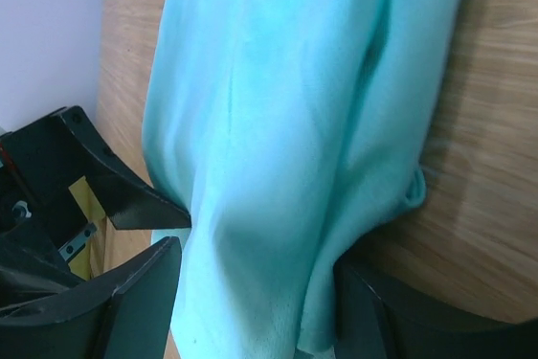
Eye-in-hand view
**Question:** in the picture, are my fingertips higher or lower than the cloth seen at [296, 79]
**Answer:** Lower

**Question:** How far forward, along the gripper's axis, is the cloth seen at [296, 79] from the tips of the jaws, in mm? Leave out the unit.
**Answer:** 26

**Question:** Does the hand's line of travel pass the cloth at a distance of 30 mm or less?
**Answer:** No

